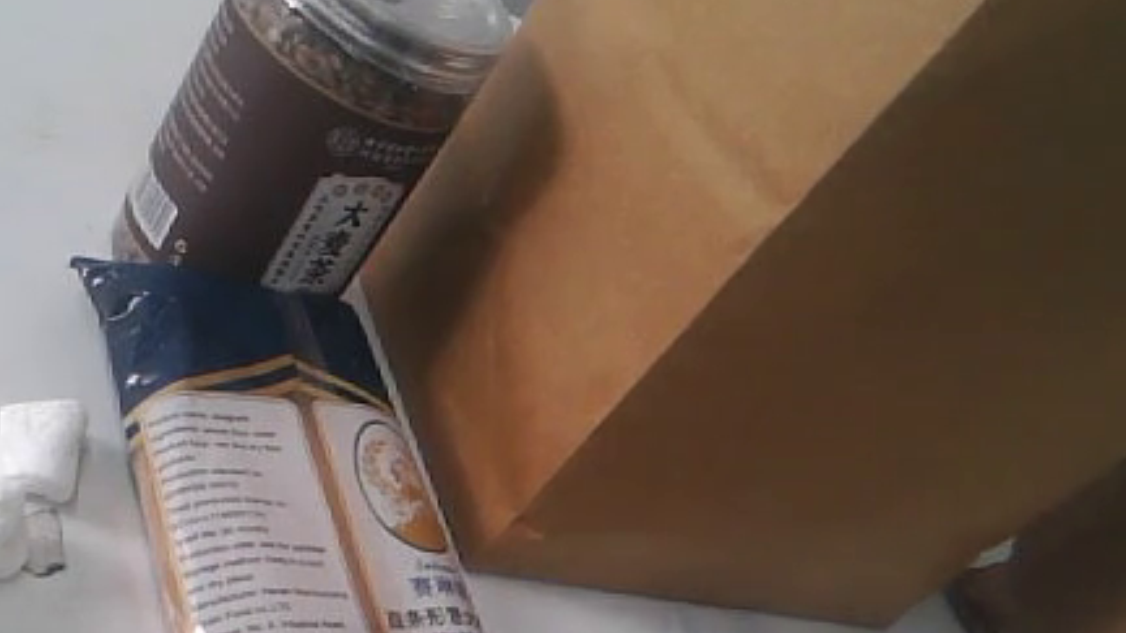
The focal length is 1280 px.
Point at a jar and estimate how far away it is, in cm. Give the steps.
Location: (353, 40)
Opposite edges: (198, 55), (422, 166)
Size in the image = sqrt((422 - 198)**2 + (166 - 55)**2) = 250 px
Actual size ~ 6.9 cm
Depth = focal length * actual size / size in the image = 1280 * 6.9 / 250 = 35.3 cm
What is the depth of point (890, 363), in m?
0.338
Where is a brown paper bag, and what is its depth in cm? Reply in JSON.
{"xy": [809, 253], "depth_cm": 29.6}
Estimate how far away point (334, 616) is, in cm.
30.6
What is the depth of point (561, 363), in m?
0.356
